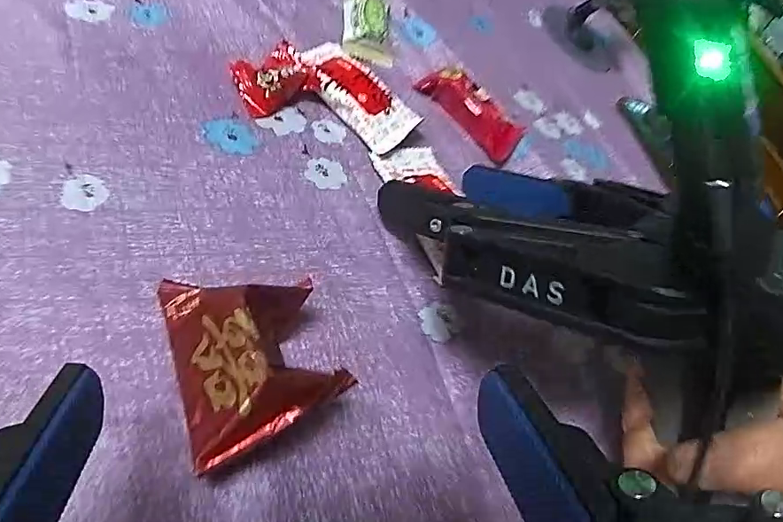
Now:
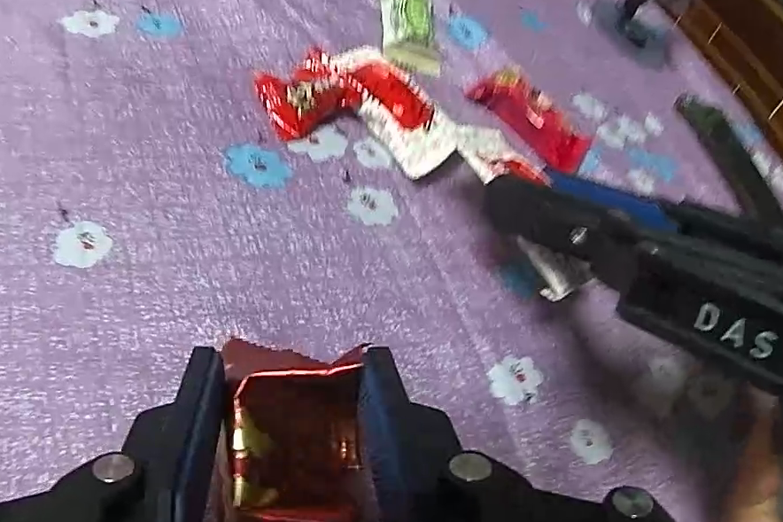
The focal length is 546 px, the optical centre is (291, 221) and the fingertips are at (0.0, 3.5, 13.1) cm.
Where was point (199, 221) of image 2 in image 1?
[181, 178]
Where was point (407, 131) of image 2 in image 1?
[371, 115]
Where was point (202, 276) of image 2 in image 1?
[182, 221]
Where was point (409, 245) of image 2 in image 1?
[354, 206]
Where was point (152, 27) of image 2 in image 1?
[143, 16]
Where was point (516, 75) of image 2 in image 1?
[459, 71]
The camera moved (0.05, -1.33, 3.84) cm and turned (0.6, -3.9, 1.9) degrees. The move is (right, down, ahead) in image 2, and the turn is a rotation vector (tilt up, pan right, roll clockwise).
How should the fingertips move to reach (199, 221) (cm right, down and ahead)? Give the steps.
Same point in image 1: (181, 178)
Lens distortion: small
Without the rotation = (181, 178) rotated by (-0.6, 3.9, -1.9) degrees = (218, 187)
Shift in y = 187 - 221 = -34 px
Pixels from centre = 187 - 221 = -34 px
Depth = (focal length * move down - pixels from centre * move ahead) / shift = (546 * (-1.33) - (-34) * 3.84) / (-34) = (-726.18 - (-130.56)) / (-34) = -595.62 / (-34) = 17.5 cm
Right of the camera = (x - centre x) * depth / focal length = (199 - 291) * 17.5 / 546 = -2.9 cm
Down from the camera = (y - centre y) * depth / focal length = (221 - 221) * 17.5 / 546 = 0.0 cm
Offset = (right, down, depth) - fingertips = (-2.9, 0.0, 17.5) - (0.0, 3.5, 13.1) = (-2.9, -3.5, 4.4) cm
Between the fingers? no
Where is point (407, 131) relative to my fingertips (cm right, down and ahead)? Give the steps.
Same point in image 1: (371, 115)
Lens distortion: small
Without the rotation = (371, 115) rotated by (-0.6, 3.9, -1.9) degrees = (406, 116)
Shift in y = 116 - 131 = -15 px
Pixels from centre = 116 - 221 = -105 px
Depth = (focal length * move down - pixels from centre * move ahead) / shift = (546 * (-1.33) - (-105) * 3.84) / (-15) = (-726.18 - (-403.2)) / (-15) = -322.98 / (-15) = 21.5 cm
Right of the camera = (x - centre x) * depth / focal length = (407 - 291) * 21.5 / 546 = 4.6 cm
Down from the camera = (y - centre y) * depth / focal length = (131 - 221) * 21.5 / 546 = -3.5 cm
Offset = (right, down, depth) - fingertips = (4.6, -3.5, 21.5) - (0.0, 3.5, 13.1) = (4.6, -7.0, 8.4) cm
Between the fingers? no
